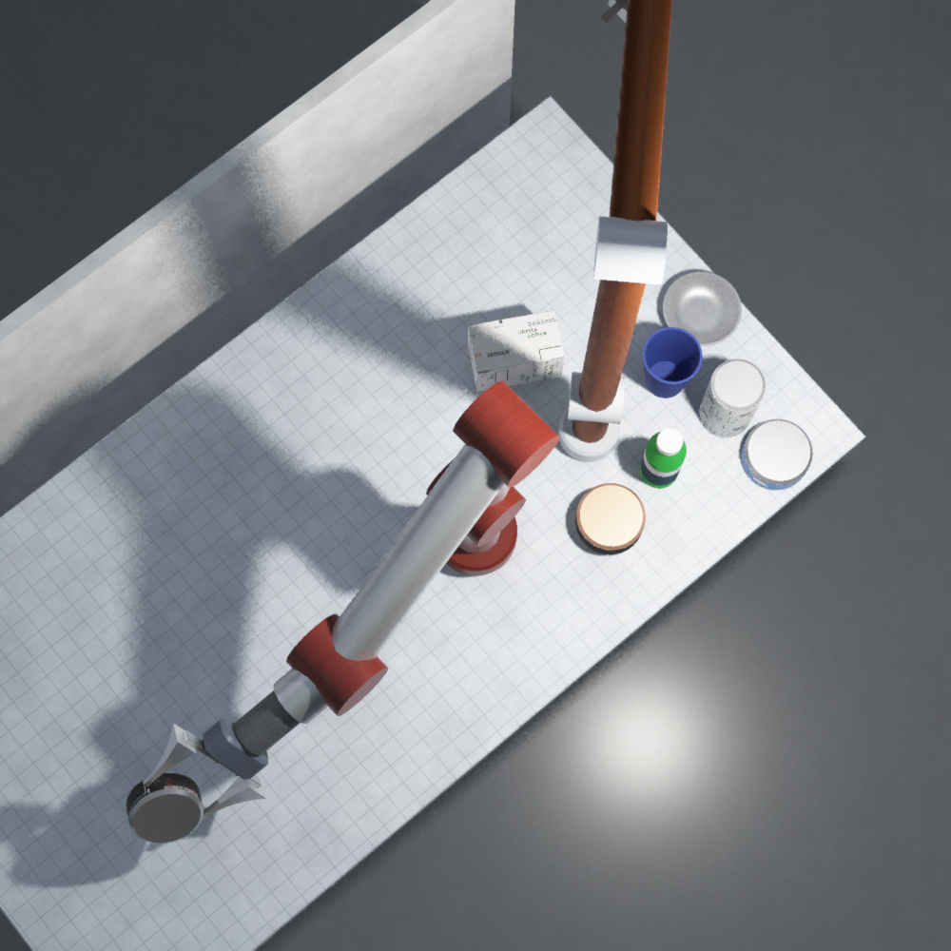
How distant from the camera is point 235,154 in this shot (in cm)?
219.3

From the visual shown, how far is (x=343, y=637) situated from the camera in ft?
6.686

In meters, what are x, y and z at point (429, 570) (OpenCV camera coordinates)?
(-0.050, 0.102, 2.007)

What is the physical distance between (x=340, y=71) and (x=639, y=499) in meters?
0.632

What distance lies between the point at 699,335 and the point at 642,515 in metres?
0.260

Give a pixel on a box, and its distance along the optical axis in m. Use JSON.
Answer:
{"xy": [515, 350], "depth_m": 2.283}

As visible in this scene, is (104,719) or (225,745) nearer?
(225,745)

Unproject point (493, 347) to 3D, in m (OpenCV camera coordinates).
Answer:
(0.022, -0.158, 2.284)

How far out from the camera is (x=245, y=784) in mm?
2134

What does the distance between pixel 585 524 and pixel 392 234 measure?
465 mm

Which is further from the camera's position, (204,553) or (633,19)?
(204,553)

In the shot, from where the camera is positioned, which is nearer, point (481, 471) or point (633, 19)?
point (633, 19)

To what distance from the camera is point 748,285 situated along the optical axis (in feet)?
10.058

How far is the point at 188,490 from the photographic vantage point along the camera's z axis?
2317 mm

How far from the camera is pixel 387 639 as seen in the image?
80.70 inches

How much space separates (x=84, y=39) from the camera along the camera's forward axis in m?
3.180

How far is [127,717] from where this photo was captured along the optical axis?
2.243m

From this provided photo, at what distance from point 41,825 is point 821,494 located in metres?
1.372
